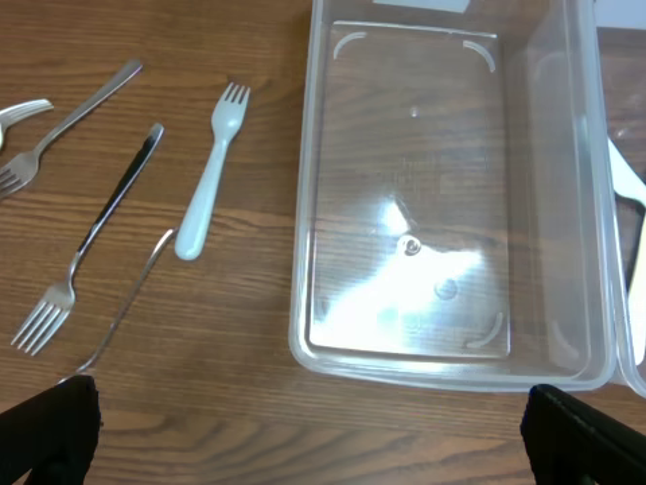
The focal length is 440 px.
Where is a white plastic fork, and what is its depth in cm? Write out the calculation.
Position in the image: (203, 205)
Edges: (183, 259), (238, 84)
Size in pixels = √((238 − 183)² + (259 − 84)²) = 183 px
Real size ≈ 16.0 cm
Depth = focal length × real size ÷ size in pixels = 440 × 16.0 ÷ 183 = 38.5 cm
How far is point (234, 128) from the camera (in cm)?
36.8
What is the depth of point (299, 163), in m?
0.369
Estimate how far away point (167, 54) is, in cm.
38.8
